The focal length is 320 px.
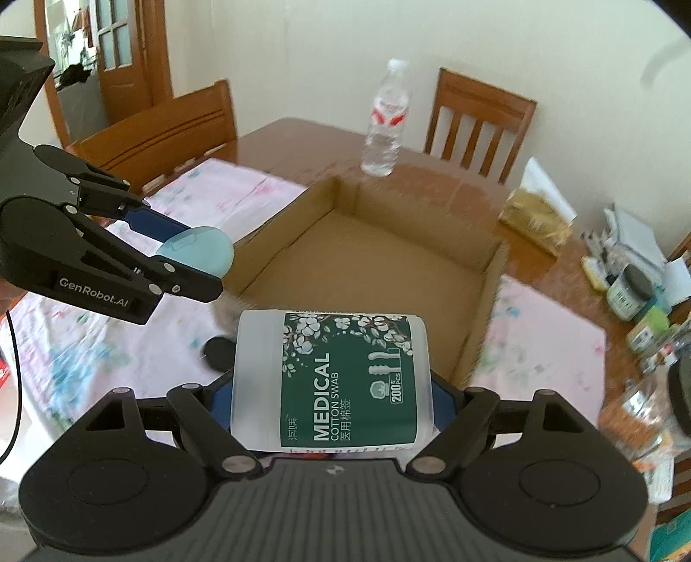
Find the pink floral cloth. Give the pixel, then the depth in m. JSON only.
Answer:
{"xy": [108, 337], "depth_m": 0.308}

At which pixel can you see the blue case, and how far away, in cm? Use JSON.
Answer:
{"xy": [199, 251], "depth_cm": 18.6}

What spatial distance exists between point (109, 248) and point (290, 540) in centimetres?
13.7

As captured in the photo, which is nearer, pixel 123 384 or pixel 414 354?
pixel 414 354

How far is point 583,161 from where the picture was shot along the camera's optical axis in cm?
89.3

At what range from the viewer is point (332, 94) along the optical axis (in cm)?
124.9

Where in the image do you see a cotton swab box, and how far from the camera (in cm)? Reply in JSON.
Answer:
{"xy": [333, 376], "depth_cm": 11.5}

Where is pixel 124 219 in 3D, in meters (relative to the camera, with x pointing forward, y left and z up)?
(0.176, 0.139, 0.052)

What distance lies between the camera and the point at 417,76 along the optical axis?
102.5cm

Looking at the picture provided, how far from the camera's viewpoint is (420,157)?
2.101 ft

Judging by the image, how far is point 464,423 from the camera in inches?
2.82

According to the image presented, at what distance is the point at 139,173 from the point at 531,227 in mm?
750

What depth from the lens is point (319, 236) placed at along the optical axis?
0.42 meters

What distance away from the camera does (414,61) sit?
98.3 centimetres

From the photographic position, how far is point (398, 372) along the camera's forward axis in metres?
0.12

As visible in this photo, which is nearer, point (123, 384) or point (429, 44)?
point (123, 384)

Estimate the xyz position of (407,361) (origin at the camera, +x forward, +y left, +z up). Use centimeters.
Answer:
(11.9, -2.8, -2.4)

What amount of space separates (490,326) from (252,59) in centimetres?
163.6

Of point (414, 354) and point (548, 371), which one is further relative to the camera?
point (548, 371)

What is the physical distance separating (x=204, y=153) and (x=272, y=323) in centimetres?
67.1
